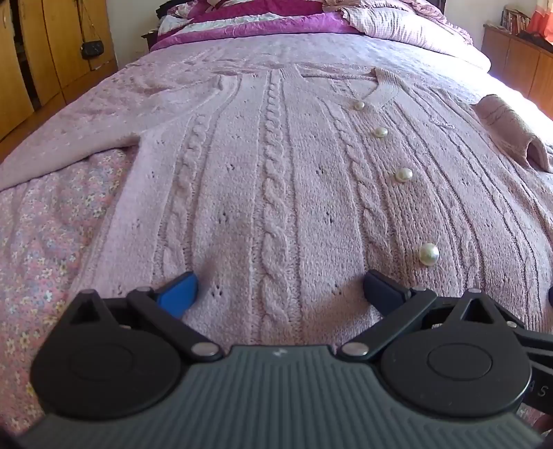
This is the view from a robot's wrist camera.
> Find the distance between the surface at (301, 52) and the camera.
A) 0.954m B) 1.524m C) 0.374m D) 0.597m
D) 0.597m
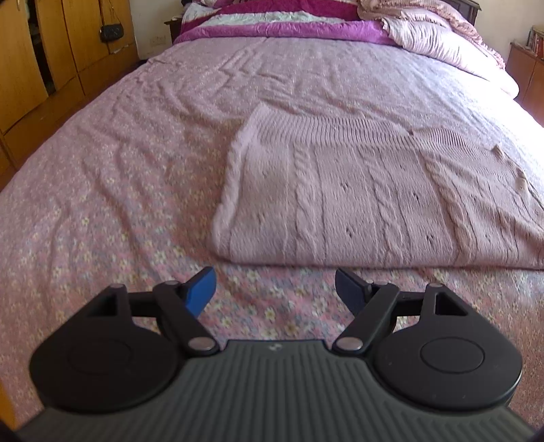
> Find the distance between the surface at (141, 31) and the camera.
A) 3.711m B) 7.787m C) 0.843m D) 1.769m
D) 1.769m
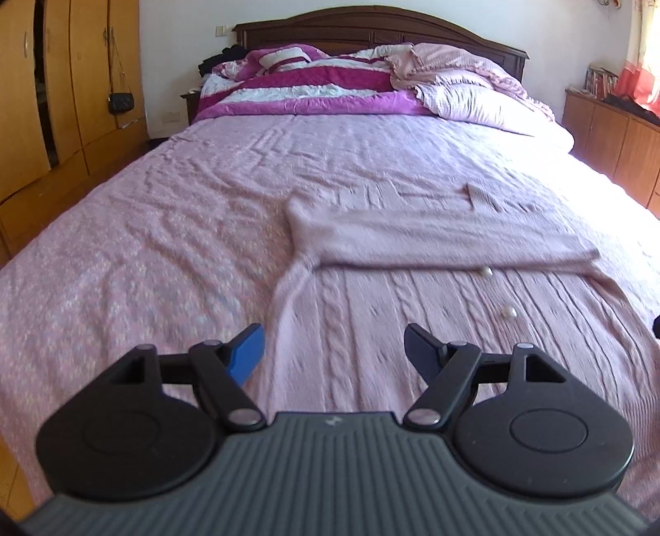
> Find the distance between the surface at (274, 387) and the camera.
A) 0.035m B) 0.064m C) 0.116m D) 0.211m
D) 0.211m
